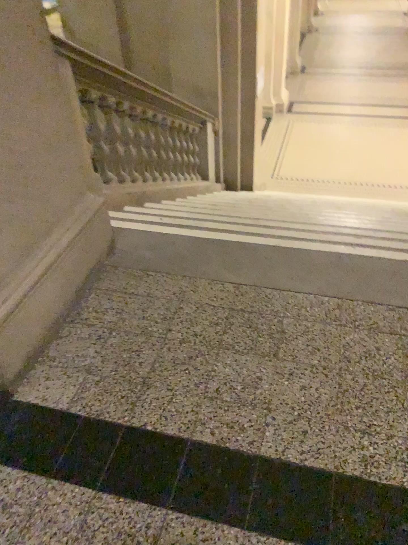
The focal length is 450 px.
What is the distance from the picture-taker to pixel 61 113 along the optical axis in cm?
157

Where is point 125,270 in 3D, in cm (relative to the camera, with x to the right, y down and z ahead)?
(-34, 2, 195)

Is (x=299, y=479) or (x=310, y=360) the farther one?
(x=310, y=360)

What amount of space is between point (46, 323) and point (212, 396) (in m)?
0.65

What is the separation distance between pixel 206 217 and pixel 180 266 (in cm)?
74

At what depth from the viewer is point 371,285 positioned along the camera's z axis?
1802mm

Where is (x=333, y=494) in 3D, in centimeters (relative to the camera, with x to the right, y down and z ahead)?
(34, 59, 117)

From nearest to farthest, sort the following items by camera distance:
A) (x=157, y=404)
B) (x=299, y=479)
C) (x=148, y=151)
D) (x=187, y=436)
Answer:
1. (x=299, y=479)
2. (x=187, y=436)
3. (x=157, y=404)
4. (x=148, y=151)

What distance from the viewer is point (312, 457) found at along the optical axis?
1251 millimetres

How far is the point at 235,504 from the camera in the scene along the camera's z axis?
116cm

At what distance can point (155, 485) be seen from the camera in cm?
121

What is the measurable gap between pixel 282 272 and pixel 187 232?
0.55 m

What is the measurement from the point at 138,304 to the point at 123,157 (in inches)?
69.1

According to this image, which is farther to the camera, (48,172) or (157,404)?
(48,172)

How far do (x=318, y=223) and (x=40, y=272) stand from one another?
179 cm

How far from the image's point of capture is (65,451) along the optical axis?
130 cm

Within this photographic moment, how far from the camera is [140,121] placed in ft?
11.3

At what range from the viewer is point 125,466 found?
4.12ft

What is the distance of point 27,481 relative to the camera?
1245 millimetres

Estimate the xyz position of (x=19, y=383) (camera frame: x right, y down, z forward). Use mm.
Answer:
(-603, 381, 1477)

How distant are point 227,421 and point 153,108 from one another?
289cm

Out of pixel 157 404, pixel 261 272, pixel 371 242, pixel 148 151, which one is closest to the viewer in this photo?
pixel 157 404

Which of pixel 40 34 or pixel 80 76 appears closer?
pixel 40 34
